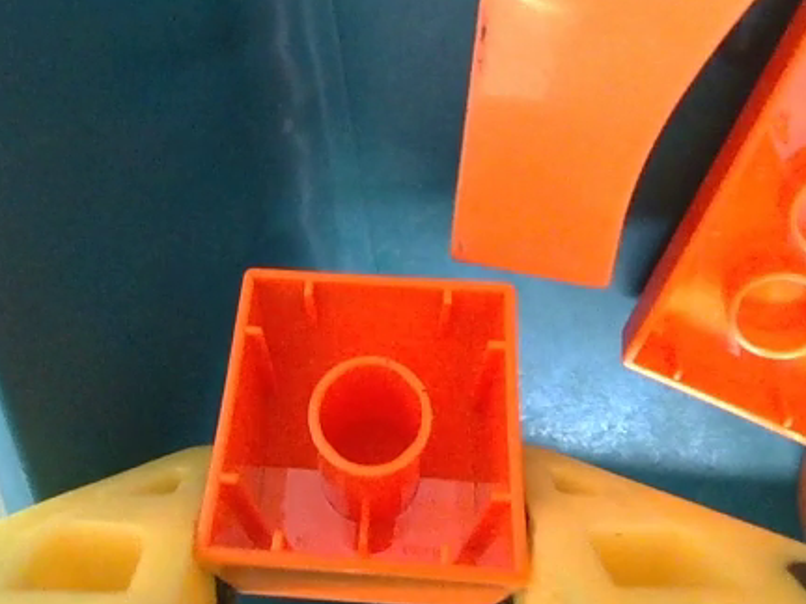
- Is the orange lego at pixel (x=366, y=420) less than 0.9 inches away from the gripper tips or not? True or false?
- true
